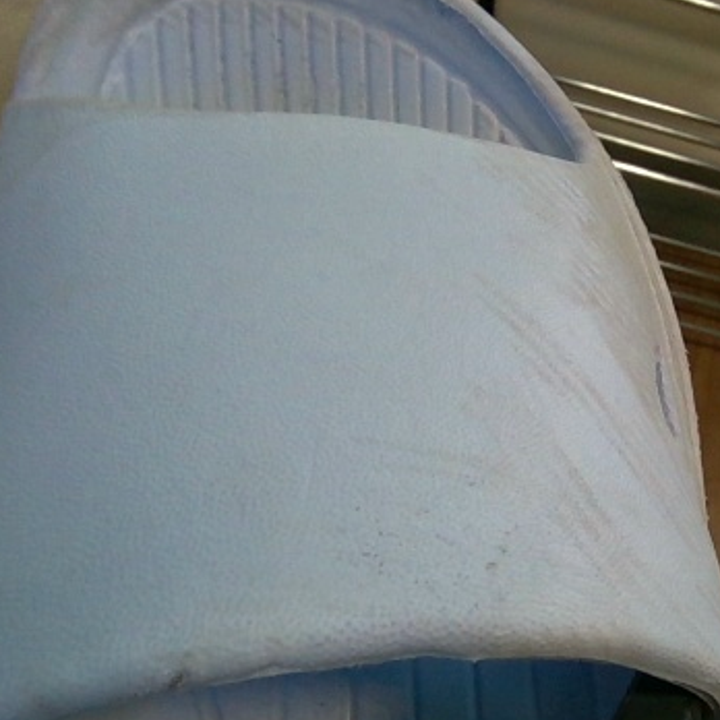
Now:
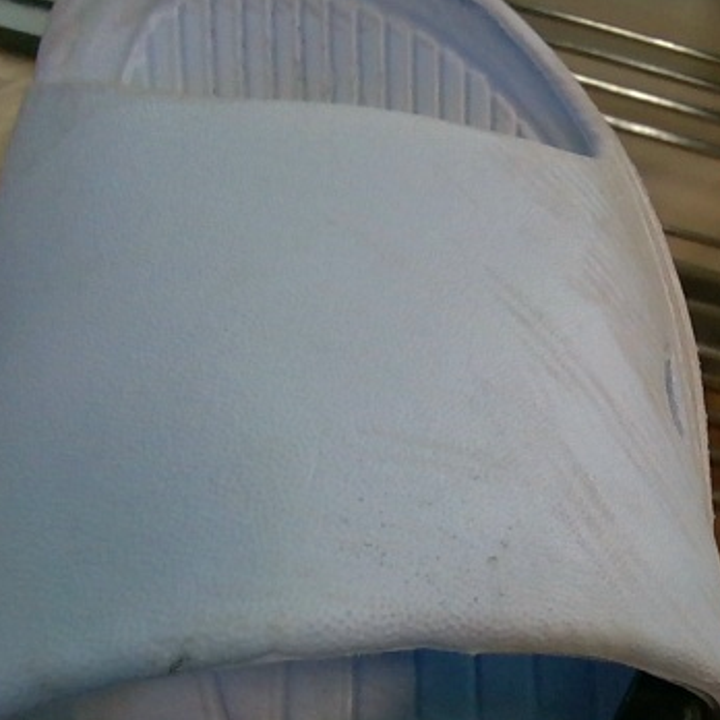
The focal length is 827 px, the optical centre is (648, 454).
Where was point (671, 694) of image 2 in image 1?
on the gripper
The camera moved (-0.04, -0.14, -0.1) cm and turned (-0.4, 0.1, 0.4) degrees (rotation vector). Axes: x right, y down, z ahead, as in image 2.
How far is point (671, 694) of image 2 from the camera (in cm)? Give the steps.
Same point in image 1: it moves with the camera, so can't triangulate
Depth by eye ~ 7.6 cm
